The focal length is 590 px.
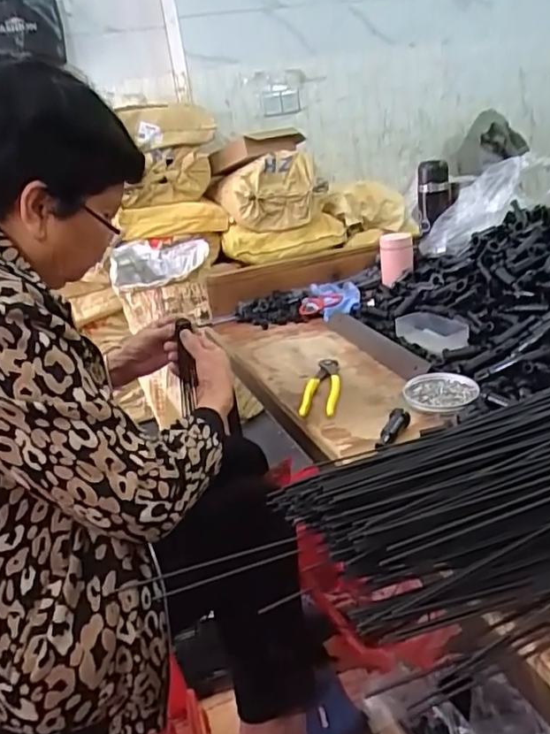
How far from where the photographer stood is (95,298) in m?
2.144

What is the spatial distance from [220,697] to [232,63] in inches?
91.61

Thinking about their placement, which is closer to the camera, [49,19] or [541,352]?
[541,352]

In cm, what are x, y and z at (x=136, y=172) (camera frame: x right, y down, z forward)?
(-17.2, -24.2, 72.3)

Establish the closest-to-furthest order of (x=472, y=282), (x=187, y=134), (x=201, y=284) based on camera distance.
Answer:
(x=472, y=282) < (x=201, y=284) < (x=187, y=134)

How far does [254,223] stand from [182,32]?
81.2cm

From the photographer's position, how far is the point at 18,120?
0.639m

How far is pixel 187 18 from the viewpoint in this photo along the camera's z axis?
2.091 meters

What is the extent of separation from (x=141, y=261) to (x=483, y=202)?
4.356 ft

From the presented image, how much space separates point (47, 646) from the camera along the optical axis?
0.643 m

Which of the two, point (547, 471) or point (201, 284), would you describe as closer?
point (547, 471)

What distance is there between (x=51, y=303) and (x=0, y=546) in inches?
10.64

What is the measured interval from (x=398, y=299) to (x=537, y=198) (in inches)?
12.90

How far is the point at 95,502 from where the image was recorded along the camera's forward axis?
24.24 inches

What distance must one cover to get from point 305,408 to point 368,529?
16.8 centimetres

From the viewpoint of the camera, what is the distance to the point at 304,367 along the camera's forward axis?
925 mm

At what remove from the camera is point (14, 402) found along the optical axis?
57.5 cm

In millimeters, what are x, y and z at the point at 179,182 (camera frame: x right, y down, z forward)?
(-365, -702, 2213)

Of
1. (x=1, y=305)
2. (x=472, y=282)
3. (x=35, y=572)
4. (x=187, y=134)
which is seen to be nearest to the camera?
(x=1, y=305)

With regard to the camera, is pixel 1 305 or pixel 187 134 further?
pixel 187 134

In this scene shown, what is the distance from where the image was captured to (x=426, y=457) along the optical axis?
65.7cm

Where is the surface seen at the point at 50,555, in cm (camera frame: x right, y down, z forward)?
(-25.4, 21.4, 66.8)

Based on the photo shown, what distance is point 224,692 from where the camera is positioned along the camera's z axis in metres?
1.231
